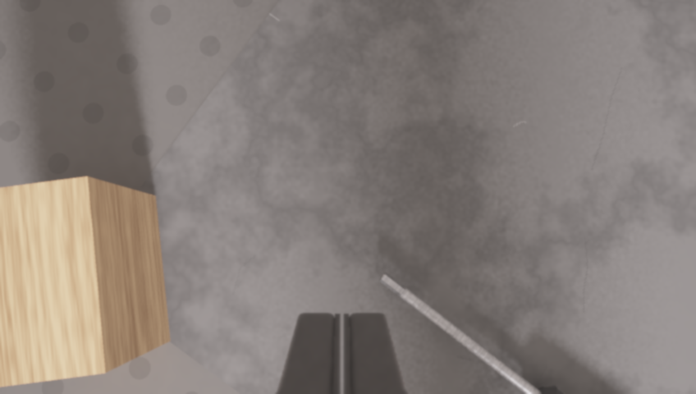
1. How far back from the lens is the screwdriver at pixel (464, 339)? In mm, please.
About 231 mm.
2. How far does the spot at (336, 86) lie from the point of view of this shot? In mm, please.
About 251 mm.
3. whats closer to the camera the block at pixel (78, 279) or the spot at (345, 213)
The block at pixel (78, 279).
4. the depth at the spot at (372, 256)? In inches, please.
About 9.6 in.
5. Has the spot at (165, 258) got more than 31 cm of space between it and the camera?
No.
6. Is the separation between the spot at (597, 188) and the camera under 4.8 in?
No.
